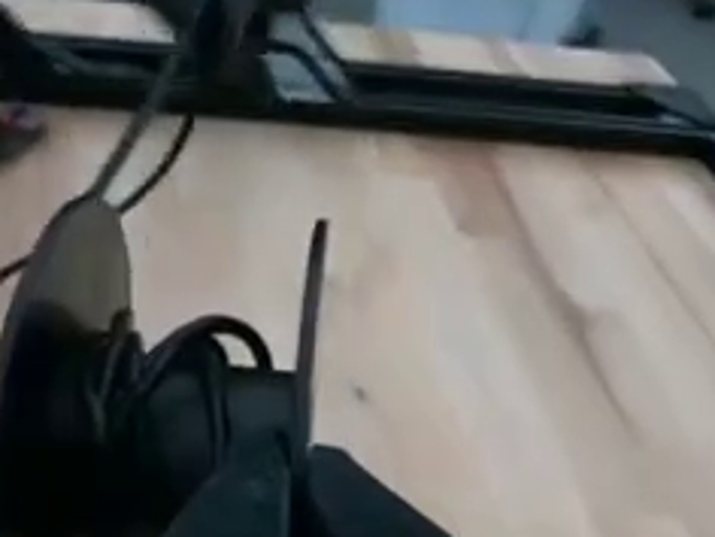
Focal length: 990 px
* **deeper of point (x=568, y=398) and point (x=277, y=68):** point (x=277, y=68)
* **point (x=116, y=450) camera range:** 118 millimeters
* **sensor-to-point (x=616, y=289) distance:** 621 millimeters
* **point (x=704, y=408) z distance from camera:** 548 millimeters
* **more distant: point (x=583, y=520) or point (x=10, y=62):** point (x=10, y=62)
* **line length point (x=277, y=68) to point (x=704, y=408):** 355 millimeters
